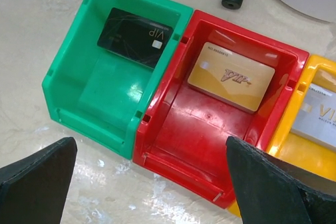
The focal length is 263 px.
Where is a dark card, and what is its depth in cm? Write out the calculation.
Position in the image: (133, 36)
Edge pixels: (126, 58), (142, 17)
Apparent size = sqrt((142 - 126)**2 + (58 - 17)**2) = 44 px
Physical size ~ 5.4 cm
Distance from the camera = focal length * physical size / apparent size = 263 * 5.4 / 44 = 32.3 cm
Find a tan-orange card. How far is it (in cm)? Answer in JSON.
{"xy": [232, 76], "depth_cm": 30.3}
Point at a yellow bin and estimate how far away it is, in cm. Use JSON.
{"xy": [316, 68], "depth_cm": 24.5}
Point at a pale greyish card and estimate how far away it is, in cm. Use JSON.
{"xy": [333, 121], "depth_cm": 28.0}
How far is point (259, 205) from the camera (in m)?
0.104
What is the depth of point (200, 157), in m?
0.328
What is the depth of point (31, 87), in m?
0.381
